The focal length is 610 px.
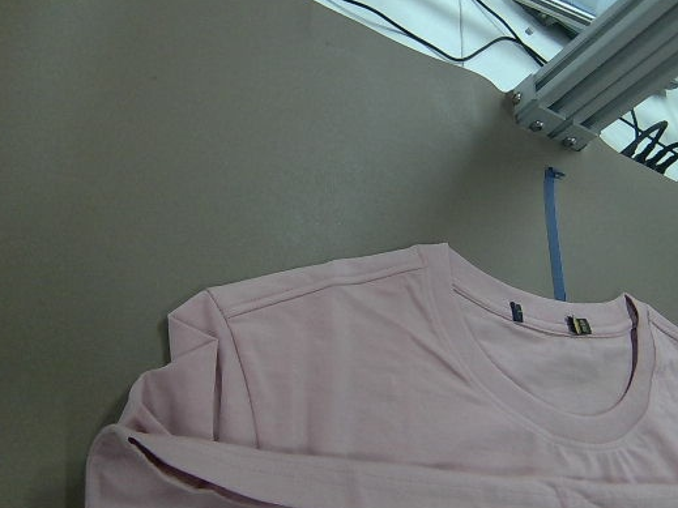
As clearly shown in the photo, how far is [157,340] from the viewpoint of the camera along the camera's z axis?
263 millimetres

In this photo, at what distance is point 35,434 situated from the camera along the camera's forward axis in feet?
0.74

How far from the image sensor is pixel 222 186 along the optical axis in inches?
12.28

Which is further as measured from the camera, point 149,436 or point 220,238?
point 220,238

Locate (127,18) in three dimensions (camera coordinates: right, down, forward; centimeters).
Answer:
(-11.4, -12.7, 32.7)

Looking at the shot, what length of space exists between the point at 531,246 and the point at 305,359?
193 mm

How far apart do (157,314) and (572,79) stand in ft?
1.03

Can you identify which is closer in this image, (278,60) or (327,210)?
(327,210)

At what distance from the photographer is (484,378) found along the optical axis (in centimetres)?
33.8

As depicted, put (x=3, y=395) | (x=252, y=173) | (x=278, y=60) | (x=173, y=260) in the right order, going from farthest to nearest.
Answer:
(x=278, y=60) > (x=252, y=173) > (x=173, y=260) > (x=3, y=395)

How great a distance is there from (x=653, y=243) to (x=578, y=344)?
0.489 feet

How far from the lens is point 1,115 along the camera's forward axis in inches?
10.71

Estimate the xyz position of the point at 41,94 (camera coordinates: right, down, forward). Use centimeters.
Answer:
(-13.9, -7.5, 28.5)

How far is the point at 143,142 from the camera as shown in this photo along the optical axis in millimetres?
300

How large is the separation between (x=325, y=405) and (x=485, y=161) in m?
0.22

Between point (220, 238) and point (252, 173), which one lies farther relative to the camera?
point (252, 173)

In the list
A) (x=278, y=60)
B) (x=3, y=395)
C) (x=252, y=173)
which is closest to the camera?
(x=3, y=395)

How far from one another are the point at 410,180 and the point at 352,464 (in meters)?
0.18

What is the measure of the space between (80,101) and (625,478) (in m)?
0.36

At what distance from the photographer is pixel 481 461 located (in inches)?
12.37

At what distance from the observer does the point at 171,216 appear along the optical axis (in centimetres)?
29.1

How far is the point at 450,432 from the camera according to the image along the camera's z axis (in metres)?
0.31

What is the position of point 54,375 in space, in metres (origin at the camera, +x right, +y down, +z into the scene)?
(-0.111, 0.047, 0.238)
